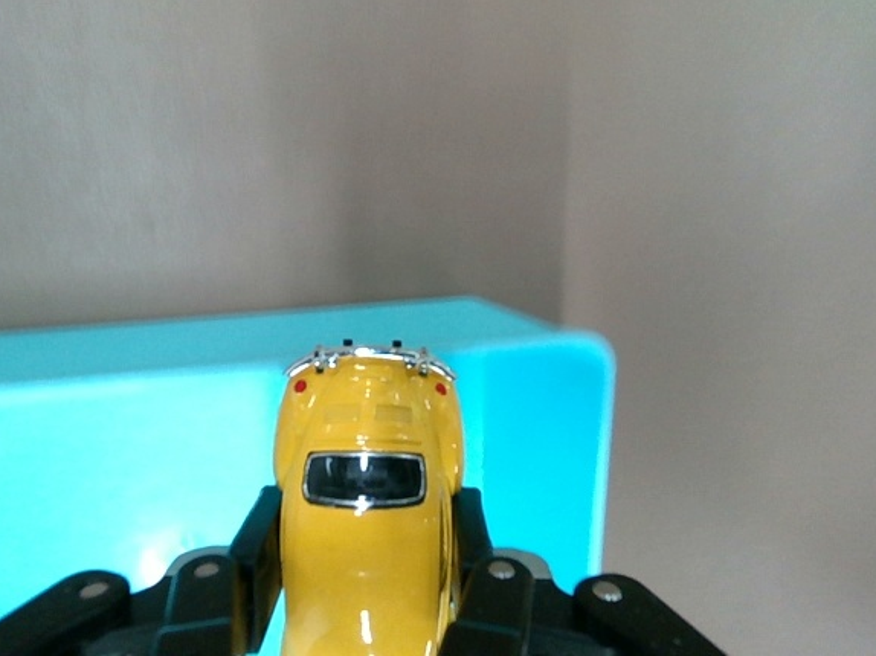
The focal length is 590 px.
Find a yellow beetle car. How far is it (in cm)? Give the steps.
Pixel: (368, 427)
Endpoints: (283, 498), (450, 498)
Span in the image = 450 − 283 = 167 px
Actual span ≈ 3.7 cm
Distance = focal length × actual span / span in the image = 590 × 3.7 / 167 = 13.1 cm
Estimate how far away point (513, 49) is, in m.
0.259
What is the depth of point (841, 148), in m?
0.307
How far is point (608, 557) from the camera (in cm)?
32.9
